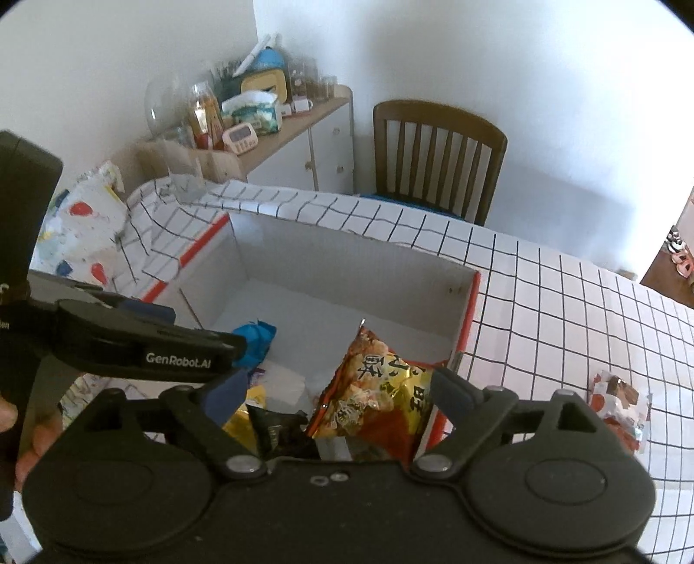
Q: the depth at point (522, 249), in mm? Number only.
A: 424
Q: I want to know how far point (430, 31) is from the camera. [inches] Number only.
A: 26.7
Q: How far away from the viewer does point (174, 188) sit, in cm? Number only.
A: 55.0
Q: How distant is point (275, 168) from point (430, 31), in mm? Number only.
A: 634
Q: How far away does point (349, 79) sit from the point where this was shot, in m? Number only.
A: 0.895
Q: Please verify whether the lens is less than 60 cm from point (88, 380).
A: yes
